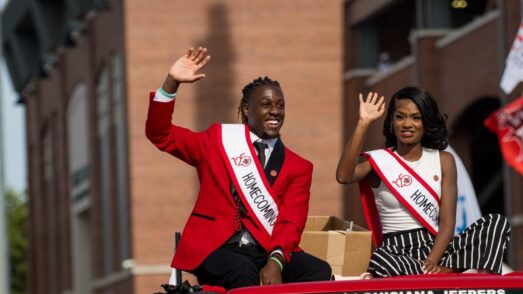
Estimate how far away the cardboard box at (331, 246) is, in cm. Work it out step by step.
Edges: (299, 245), (371, 245)
Real size ≈ 34.1 cm
Size in the image = 371 - 299 = 72 px
Focal length ≈ 3110 px
Depth = focal length * real size / size in the image = 3110 * 34.1 / 72 = 1472.9 cm
